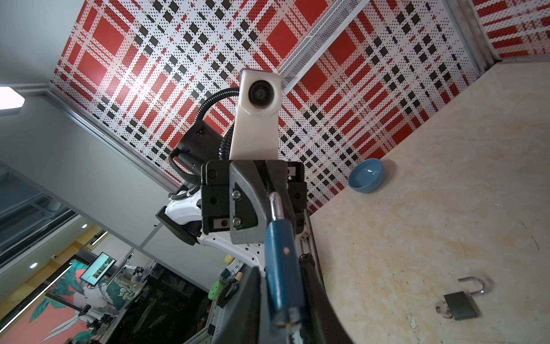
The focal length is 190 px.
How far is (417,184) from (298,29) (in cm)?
52.2

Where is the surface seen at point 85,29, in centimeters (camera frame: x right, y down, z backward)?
(-57.1, -38.3, -56.7)

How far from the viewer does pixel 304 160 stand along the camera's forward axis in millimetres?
731

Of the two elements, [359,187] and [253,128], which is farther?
[359,187]

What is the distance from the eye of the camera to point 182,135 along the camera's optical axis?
2.271 ft

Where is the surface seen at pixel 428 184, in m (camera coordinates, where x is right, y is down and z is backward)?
(0.365, 0.037, -0.469)

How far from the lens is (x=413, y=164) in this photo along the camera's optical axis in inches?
21.21

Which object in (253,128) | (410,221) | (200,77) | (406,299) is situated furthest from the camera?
(200,77)

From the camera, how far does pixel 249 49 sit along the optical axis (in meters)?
0.590

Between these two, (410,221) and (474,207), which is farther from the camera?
(410,221)

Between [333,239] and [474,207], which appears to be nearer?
[474,207]

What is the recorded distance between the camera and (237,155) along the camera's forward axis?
191mm

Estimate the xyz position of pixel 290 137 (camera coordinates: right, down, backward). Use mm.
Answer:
(42, -103, -699)

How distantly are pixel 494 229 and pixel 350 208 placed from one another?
1.057 feet

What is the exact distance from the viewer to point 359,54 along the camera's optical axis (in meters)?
0.599

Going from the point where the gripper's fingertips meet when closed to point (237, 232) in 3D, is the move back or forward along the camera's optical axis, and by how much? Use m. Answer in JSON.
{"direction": "forward", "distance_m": 0.062}

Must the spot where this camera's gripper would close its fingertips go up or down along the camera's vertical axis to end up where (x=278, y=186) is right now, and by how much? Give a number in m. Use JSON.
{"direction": "up", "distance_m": 0.038}

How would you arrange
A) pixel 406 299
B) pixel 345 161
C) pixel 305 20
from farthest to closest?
pixel 345 161 > pixel 305 20 > pixel 406 299

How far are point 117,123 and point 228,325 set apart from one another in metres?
0.846

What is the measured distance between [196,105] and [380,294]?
70.9 centimetres

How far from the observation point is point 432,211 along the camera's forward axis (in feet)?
1.384

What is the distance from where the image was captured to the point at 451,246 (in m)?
0.357

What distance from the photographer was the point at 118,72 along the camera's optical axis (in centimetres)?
61.1

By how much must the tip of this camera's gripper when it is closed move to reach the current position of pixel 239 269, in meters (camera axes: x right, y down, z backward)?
(-0.172, 0.368, -0.754)

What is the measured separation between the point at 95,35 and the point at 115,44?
0.183 ft

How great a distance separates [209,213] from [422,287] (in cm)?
40.3

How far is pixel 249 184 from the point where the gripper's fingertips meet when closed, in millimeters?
60
